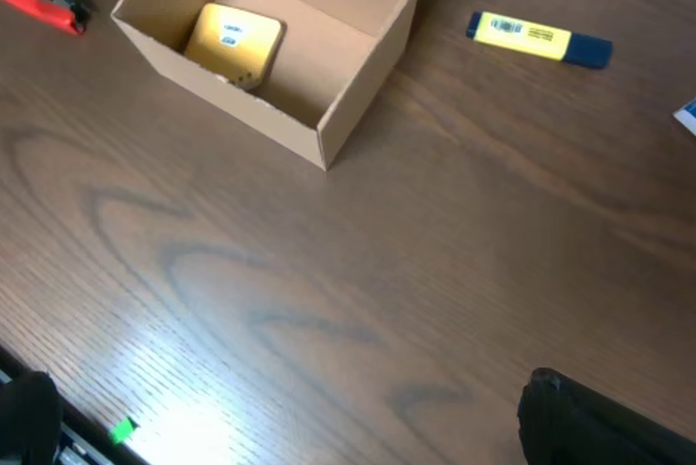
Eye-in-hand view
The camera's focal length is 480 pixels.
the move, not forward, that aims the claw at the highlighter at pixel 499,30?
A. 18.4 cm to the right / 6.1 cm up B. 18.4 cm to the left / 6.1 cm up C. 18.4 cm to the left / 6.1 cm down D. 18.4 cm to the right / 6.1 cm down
A
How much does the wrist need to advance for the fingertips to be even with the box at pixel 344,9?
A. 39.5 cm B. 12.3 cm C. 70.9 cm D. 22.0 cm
A
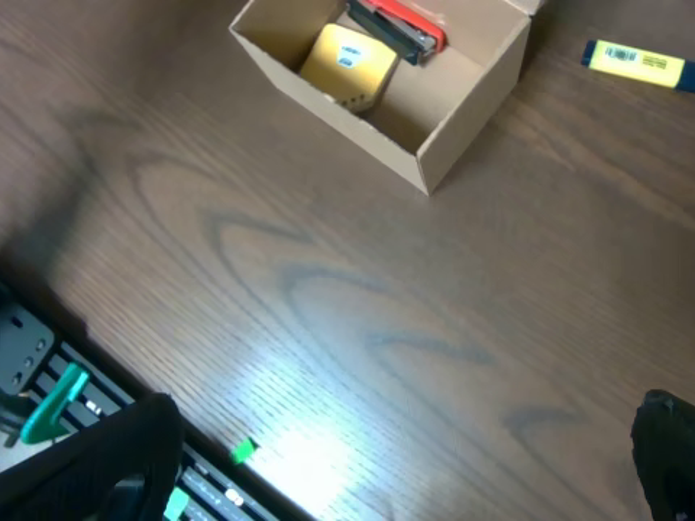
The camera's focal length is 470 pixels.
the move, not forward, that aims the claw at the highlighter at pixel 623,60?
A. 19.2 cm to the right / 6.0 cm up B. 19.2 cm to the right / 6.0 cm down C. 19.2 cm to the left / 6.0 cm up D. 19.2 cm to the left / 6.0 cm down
A
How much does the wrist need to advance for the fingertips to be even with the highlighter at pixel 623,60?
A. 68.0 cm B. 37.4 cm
B
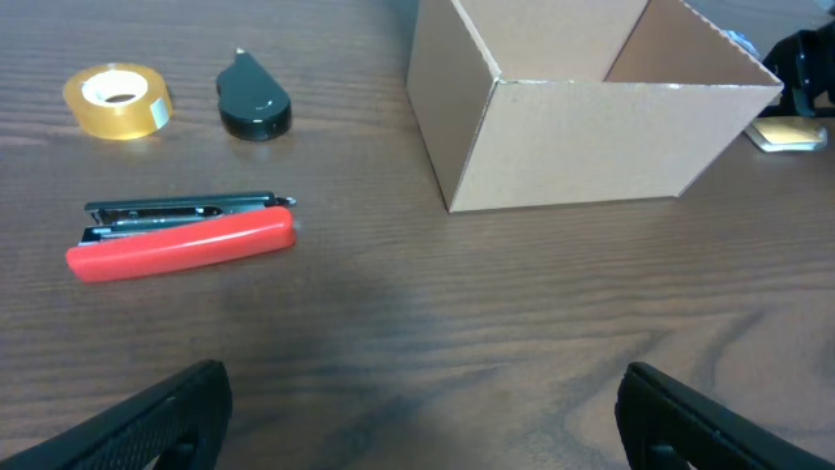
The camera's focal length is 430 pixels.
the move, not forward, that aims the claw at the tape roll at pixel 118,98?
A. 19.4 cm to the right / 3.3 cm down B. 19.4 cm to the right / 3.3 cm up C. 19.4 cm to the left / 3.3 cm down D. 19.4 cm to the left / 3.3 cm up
D
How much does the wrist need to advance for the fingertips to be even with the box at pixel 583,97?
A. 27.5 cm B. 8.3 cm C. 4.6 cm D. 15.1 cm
D
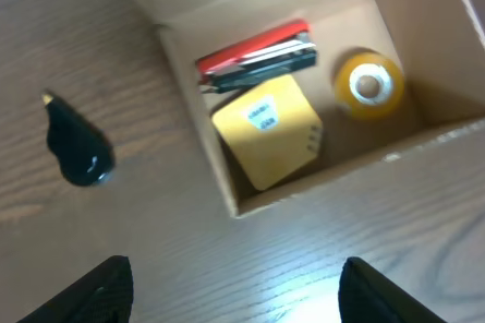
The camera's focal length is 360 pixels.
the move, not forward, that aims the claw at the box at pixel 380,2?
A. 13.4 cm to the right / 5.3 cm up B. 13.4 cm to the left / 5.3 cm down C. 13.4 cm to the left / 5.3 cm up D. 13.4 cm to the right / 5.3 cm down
A
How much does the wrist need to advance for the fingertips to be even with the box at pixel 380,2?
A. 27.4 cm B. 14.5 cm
A
